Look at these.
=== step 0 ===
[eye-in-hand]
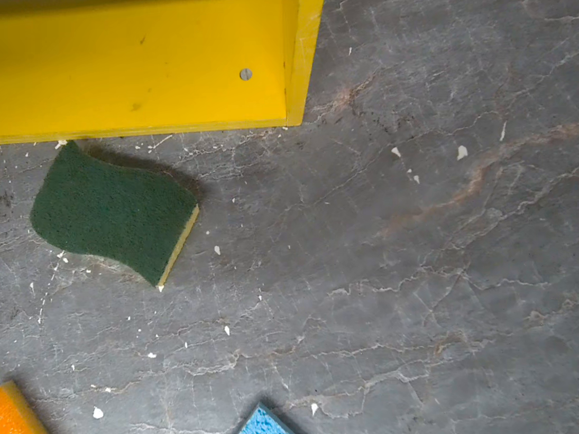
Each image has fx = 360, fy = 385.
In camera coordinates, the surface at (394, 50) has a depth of 30.9 centimetres.
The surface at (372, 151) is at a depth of 28.9 centimetres.
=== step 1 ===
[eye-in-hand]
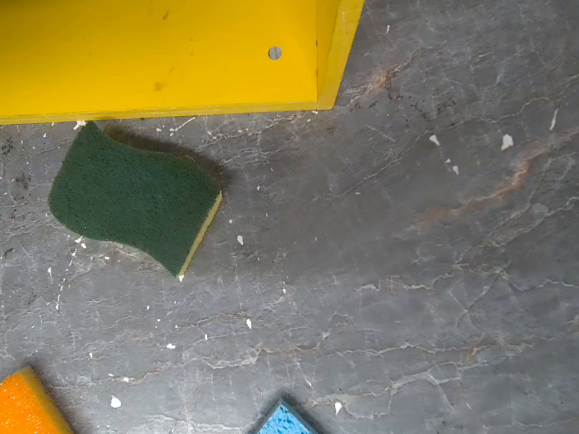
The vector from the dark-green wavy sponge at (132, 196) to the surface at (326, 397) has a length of 18.5 centimetres.
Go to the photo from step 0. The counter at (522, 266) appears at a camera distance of 27.5 centimetres.
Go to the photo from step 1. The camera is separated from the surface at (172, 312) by 24.3 centimetres.
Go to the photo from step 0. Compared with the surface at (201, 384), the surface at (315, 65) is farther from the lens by 6.3 centimetres.
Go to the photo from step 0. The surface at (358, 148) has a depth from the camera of 28.9 centimetres.
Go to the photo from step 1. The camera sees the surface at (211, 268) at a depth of 25.1 centimetres.
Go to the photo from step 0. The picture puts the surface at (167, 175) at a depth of 27.7 centimetres.
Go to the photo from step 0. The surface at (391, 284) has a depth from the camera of 26.7 centimetres.
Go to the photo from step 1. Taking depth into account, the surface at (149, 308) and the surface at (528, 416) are 26.1 centimetres apart.
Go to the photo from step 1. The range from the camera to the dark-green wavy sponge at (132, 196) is 23.6 centimetres.
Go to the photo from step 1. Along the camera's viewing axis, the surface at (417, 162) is 27.2 centimetres out.
